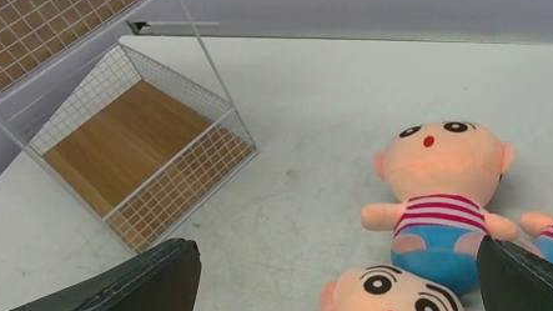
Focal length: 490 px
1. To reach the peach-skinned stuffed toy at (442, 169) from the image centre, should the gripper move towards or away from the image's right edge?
towards
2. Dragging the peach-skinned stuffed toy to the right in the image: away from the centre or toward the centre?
away from the centre
